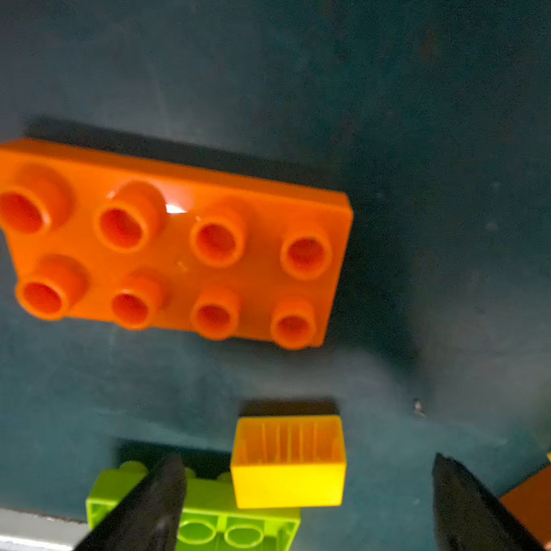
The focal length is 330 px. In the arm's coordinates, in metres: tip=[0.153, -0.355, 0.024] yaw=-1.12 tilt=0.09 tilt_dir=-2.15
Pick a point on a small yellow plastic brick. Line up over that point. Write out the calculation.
Small yellow plastic brick: pixel (288, 466)
Going straight down, the gripper lands at: (310, 476)
Error right in the picture ≈ -0.006 m
Error up in the picture ≈ 0.011 m
Picture right, in the arm's axes = (cos(yaw), sin(yaw)) = (cos(-1.12), sin(-1.12)) = (0.436, -0.900)
Picture up, in the arm's axes = (-sin(yaw), cos(yaw)) = (0.900, 0.436)
Move = error right × picture right + error up × picture up = -0.006 × (0.436, -0.900) + 0.011 × (0.900, 0.436) = (0.007, 0.010) m
Target = tip + move = (0.153, -0.355) + (0.007, 0.010) = (0.160, -0.345) m
Length of the move = √(0.007² + 0.010²) = 0.012 m
Lined up already (within 0.02 m)? 0.012 < 0.02, so yes
